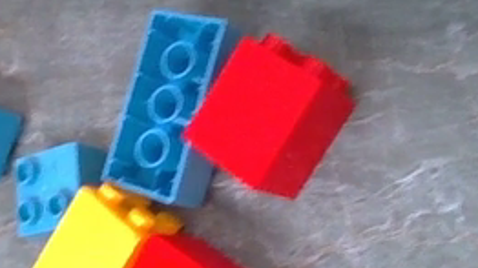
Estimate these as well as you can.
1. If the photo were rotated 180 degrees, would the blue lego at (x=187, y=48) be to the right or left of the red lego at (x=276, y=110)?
Right
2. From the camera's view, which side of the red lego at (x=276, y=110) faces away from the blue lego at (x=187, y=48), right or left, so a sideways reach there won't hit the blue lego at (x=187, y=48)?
Right
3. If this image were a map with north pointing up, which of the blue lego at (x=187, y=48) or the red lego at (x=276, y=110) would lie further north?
The blue lego
